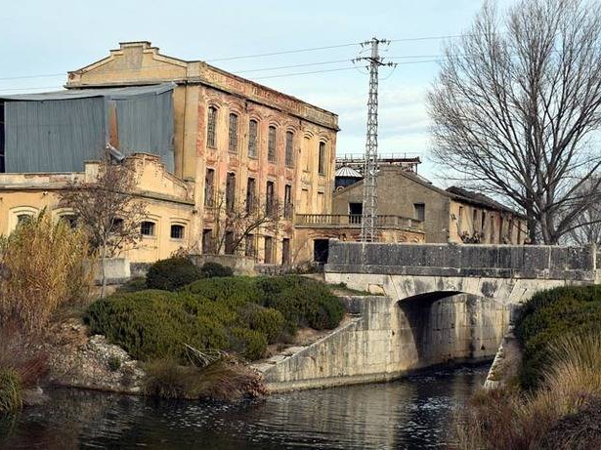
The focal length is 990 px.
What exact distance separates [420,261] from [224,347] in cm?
958

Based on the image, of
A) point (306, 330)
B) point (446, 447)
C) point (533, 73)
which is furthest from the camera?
point (533, 73)

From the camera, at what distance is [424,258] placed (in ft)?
110

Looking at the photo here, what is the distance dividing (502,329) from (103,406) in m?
27.4

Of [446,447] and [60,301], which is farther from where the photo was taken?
[60,301]

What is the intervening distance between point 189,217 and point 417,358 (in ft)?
44.4

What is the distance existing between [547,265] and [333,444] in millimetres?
14044

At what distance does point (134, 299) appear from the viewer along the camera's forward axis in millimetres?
27205

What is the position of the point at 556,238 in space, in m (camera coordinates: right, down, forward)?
(10.42, 0.56, 40.18)

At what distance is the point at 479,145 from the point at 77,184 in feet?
52.1

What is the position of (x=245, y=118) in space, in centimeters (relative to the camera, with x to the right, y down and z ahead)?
(-277, -539, 4994)

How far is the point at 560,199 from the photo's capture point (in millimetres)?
39839

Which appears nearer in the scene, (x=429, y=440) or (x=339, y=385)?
(x=429, y=440)

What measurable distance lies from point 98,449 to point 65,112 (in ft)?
91.5

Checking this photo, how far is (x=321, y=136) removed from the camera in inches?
2260

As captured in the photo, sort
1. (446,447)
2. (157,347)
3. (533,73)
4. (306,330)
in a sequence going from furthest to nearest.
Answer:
(533,73), (306,330), (157,347), (446,447)

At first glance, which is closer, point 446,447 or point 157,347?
point 446,447

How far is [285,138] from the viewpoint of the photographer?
5378 centimetres

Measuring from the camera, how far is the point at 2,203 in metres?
40.8

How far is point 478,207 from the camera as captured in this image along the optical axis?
62.0 metres

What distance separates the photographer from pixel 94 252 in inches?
1178

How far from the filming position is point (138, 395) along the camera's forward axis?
81.3 ft

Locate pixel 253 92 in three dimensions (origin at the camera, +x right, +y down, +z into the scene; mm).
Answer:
(-2404, -6811, 50595)
